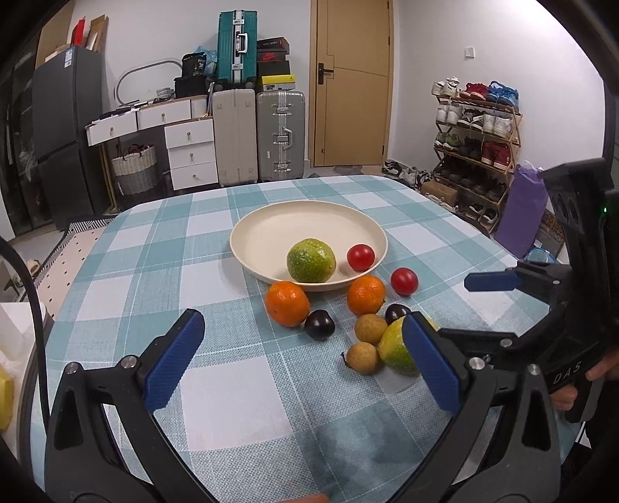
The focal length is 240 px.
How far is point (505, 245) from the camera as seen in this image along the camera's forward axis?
112.7 cm

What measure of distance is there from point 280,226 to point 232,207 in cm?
12.9

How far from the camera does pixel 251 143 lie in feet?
5.104

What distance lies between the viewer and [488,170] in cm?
128.5

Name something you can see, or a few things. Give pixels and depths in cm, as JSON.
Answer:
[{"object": "green fruit", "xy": [311, 260], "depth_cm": 22.3}, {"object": "plate", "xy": [247, 231], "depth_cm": 32.4}]

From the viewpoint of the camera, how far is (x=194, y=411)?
132 mm

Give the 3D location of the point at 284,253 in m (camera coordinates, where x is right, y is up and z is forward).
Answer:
(-0.024, -0.014, 0.303)

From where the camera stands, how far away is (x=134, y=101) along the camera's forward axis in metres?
1.337

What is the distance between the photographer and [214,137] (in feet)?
4.727

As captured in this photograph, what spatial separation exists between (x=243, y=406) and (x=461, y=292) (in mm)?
266

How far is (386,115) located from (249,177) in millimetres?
1688

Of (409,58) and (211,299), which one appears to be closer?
(211,299)

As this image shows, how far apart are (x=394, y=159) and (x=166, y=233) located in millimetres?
2619

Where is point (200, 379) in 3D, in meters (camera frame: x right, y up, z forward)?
(-0.083, -0.112, 0.157)

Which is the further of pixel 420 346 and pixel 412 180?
pixel 412 180

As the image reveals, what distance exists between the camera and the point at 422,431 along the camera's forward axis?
0.387 ft

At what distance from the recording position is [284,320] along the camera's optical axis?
0.195 m

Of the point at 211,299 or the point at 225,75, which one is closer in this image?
the point at 211,299
